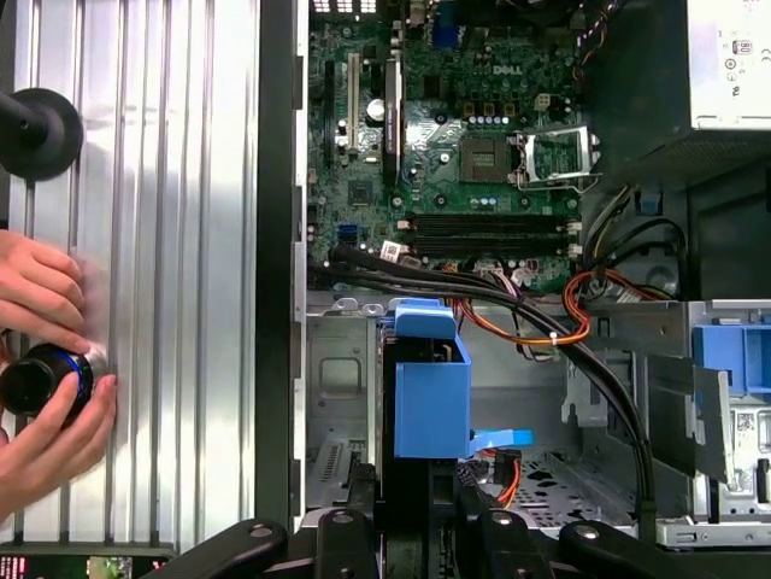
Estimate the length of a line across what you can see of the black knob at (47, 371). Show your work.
Physical size: about 5.8 cm
Edges: (41, 409), (53, 343)
Apparent size = sqrt((53 - 41)^2 + (409 - 343)^2) = 67 px
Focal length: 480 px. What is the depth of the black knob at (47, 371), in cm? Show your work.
Depth = focal length * physical size / apparent size = 480 * 5.8 / 67 = 41.6 cm
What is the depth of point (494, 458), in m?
0.297
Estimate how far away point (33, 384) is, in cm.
37.9
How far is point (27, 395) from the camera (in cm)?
37.7
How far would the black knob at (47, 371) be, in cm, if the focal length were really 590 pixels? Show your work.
Depth = focal length * physical size / apparent size = 590 * 5.8 / 67 = 51.1 cm
